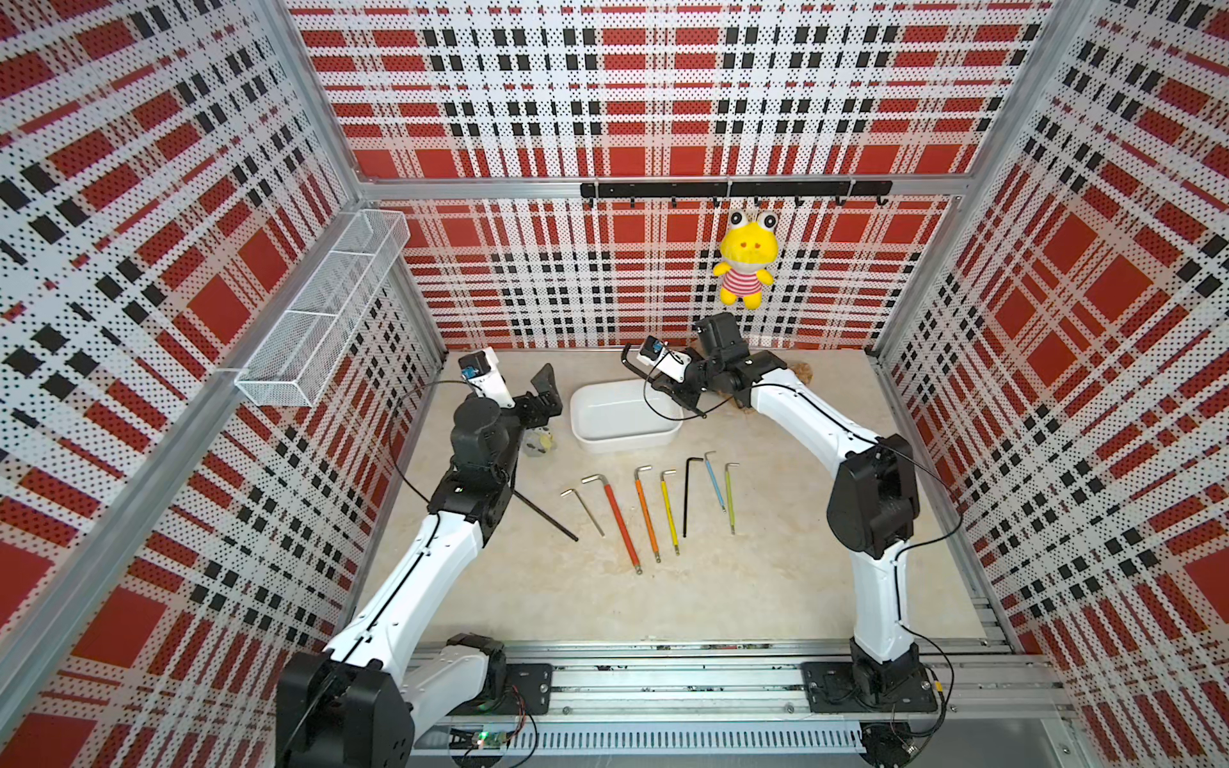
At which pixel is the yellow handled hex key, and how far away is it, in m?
(668, 505), 0.957 m
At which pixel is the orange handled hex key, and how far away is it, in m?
(646, 513), 0.942 m
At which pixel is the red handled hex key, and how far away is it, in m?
(612, 502), 0.962 m
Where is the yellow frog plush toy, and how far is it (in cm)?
(748, 245), 93.0 cm
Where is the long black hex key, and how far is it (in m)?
(515, 493), 0.976 m
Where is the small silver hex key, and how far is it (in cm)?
(570, 490), 97.7 cm
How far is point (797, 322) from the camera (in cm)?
123.5
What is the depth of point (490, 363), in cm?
66.1
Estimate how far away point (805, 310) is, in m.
1.20
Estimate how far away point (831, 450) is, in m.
0.57
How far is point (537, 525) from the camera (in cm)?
94.4
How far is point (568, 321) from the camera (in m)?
1.24
